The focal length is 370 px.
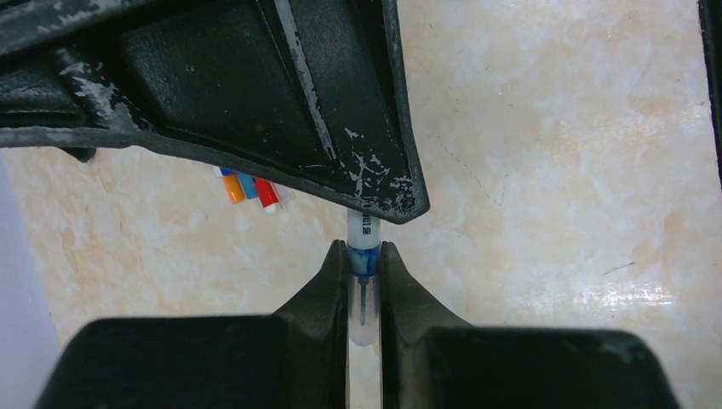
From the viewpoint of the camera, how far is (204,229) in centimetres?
36.5

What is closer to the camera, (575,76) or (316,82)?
(316,82)

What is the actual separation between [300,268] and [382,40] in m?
0.272

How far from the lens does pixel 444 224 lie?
0.283 meters

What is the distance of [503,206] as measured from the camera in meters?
0.266

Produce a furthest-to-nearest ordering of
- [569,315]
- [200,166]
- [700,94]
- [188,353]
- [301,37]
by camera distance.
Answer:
[200,166] > [569,315] > [700,94] > [301,37] > [188,353]

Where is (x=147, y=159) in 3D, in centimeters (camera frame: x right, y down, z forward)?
(-22.6, -4.6, 37.6)

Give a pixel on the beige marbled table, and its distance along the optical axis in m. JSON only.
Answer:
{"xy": [553, 170], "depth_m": 0.251}

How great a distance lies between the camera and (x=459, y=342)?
4.0 cm

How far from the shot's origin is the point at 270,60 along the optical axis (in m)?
0.085

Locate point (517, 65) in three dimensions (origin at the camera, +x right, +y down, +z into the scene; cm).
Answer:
(10.2, -9.4, 24.8)

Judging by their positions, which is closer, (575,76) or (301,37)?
(301,37)

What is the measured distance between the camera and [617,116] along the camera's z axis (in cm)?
23.3

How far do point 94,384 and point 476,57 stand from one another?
0.273 m

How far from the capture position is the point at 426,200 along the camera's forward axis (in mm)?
116

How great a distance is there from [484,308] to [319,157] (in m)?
0.231

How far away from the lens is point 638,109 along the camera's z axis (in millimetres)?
229

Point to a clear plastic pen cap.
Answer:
(363, 294)

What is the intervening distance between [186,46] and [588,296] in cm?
28.1
